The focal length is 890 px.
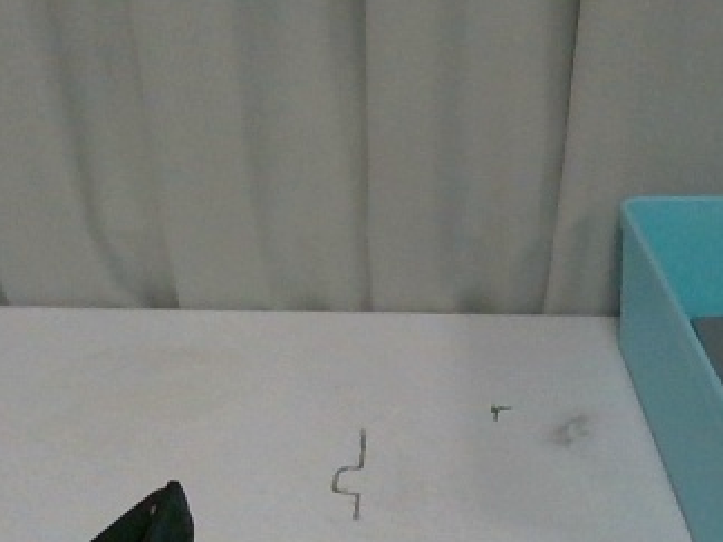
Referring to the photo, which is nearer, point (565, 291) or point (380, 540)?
point (380, 540)

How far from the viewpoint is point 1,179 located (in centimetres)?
58.5

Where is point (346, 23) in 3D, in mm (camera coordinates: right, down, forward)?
(-7, -141, 518)

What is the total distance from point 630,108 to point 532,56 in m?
0.065

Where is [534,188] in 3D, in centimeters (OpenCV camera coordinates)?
(11.0, -5.2, 55.9)

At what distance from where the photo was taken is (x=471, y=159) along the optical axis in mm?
550

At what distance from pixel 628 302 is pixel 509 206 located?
0.097m

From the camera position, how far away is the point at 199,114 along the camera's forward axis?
543 mm

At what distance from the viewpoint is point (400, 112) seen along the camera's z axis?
0.534m

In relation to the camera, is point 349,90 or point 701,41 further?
point 349,90

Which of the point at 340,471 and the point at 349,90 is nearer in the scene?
the point at 340,471

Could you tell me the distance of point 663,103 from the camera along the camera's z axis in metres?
0.512

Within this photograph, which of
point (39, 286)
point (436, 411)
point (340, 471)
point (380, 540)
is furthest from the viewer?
point (39, 286)

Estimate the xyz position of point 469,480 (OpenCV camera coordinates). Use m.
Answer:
(0.059, 0.113, 0.474)

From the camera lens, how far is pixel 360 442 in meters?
0.507

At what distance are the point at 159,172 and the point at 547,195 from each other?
0.243 m

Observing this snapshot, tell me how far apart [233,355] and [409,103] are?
0.653 ft

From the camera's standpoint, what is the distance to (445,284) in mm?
607

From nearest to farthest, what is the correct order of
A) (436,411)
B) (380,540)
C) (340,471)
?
(380,540) → (340,471) → (436,411)

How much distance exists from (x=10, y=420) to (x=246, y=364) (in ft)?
0.462

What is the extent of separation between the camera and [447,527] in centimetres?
44.6

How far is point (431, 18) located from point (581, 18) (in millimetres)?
83

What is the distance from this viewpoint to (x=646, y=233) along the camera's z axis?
540mm
